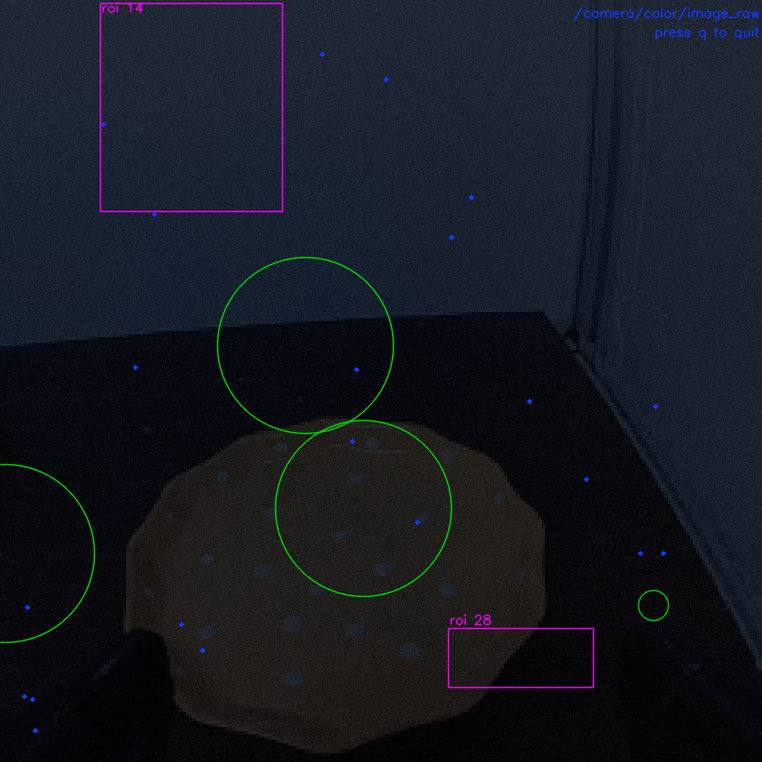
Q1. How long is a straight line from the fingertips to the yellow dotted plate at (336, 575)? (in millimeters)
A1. 152 millimetres

